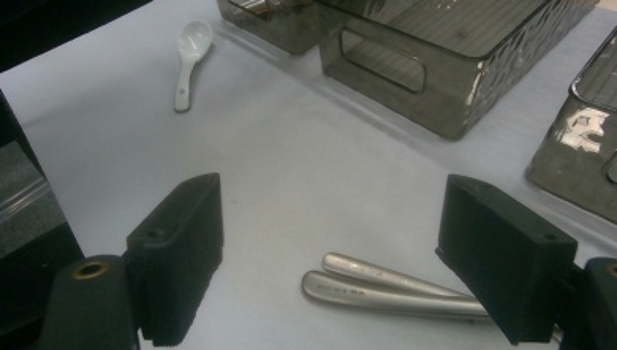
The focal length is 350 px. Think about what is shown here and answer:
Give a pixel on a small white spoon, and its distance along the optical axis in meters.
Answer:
(187, 59), 0.381 meters

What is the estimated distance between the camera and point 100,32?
1.479 ft

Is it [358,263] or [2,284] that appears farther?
[2,284]

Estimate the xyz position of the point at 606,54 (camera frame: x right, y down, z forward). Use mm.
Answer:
(257, -104, 300)

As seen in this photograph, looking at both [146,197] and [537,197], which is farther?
[146,197]

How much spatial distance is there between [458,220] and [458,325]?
13.2cm

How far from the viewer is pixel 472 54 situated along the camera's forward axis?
32.8cm

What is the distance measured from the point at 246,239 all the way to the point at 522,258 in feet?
0.641

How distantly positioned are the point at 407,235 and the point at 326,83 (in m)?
0.172

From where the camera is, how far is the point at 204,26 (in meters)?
0.397

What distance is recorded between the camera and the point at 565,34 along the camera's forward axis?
32.5 cm

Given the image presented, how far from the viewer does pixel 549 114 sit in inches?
10.81

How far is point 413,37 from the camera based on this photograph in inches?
9.08

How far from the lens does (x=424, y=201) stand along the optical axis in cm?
24.3

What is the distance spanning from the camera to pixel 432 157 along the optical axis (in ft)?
0.868

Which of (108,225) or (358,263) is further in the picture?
(108,225)

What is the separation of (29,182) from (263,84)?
1183mm

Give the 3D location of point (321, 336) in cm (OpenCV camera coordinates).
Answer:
(0.8, 9.3, 19.9)
